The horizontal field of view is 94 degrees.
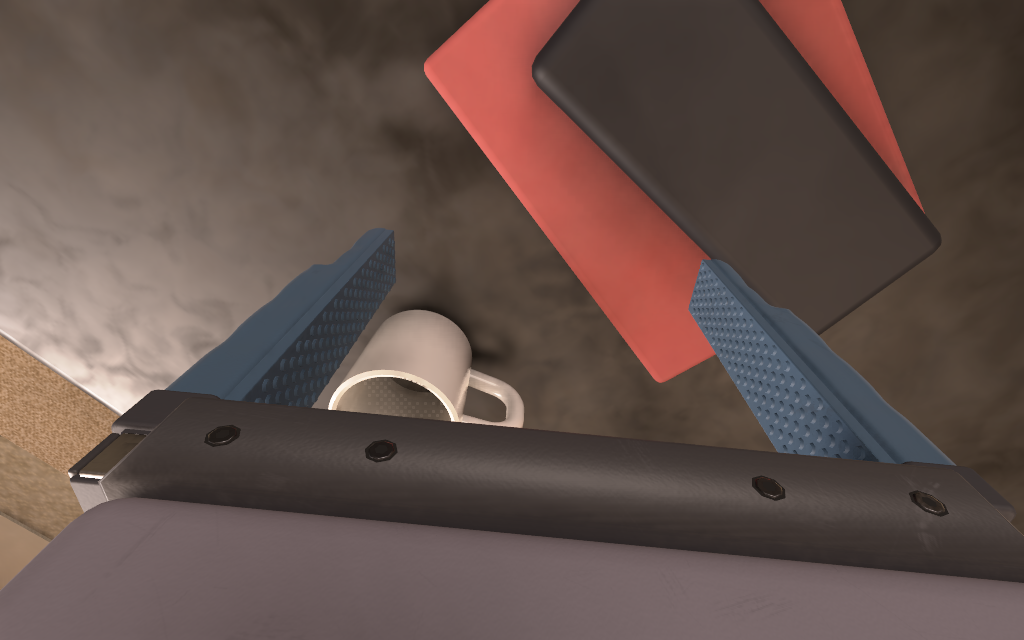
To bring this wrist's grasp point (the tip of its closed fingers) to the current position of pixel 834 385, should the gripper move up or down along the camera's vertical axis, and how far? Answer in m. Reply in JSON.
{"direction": "down", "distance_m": 0.038}

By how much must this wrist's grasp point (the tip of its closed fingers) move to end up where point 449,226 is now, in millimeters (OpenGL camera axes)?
(-50, 33, -72)

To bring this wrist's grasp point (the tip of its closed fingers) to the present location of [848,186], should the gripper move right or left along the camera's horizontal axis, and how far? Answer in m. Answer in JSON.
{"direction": "right", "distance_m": 0.135}

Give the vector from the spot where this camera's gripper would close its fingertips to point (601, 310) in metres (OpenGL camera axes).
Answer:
(0.042, -0.015, -0.093)

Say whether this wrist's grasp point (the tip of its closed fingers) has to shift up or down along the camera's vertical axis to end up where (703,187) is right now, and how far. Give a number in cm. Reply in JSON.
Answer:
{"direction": "up", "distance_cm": 3.8}

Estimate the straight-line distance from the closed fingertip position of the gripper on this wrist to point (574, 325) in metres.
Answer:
0.105

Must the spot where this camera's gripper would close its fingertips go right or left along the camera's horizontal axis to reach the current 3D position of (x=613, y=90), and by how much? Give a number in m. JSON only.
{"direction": "right", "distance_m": 0.028}

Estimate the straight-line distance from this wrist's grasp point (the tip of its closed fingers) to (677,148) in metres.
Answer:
0.079

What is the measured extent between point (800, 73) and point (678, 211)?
0.228 ft

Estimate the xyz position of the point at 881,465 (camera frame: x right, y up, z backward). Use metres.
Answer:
(0.061, -0.024, -0.079)

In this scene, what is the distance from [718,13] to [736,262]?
106 mm

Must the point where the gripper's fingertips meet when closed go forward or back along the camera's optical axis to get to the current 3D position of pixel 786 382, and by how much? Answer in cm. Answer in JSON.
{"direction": "back", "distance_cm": 7.5}

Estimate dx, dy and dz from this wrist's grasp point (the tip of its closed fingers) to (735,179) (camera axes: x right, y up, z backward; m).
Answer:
(0.086, 0.041, -0.008)

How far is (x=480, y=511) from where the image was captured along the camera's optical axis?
6.4 cm

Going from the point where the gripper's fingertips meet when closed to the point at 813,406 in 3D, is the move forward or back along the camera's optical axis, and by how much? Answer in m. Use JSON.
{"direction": "back", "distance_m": 0.088}

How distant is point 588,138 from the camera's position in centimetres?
23.0

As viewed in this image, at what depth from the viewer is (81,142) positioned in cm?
26.6

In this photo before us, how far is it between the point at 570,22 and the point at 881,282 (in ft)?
0.624

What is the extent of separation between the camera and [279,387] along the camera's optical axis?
0.113m

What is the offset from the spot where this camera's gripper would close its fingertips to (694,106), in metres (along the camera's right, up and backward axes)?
(0.062, 0.068, 0.005)
